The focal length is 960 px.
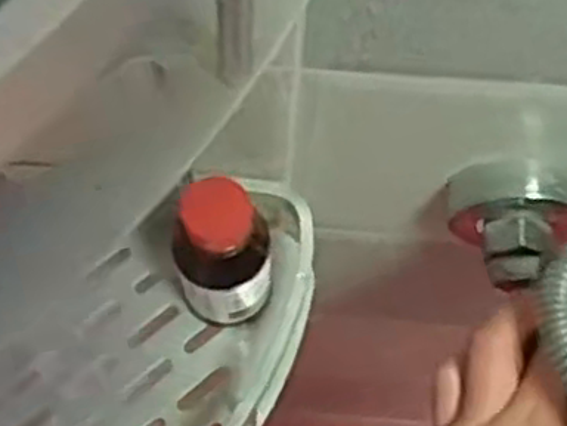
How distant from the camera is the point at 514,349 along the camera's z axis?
0.36 m

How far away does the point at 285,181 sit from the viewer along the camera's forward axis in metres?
0.43

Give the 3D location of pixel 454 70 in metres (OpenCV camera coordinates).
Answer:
(0.062, -0.052, 0.357)

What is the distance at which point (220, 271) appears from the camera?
413 millimetres

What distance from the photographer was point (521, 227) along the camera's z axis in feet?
1.34

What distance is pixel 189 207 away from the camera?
388mm

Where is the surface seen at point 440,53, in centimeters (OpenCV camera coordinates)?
(5.6, -5.6, 34.9)

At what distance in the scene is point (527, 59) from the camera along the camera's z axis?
1.139ft

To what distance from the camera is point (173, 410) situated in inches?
17.93

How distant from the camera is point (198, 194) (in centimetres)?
38.8

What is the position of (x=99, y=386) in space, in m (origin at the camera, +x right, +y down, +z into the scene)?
(-0.091, 0.086, 0.469)

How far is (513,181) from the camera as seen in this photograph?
420mm
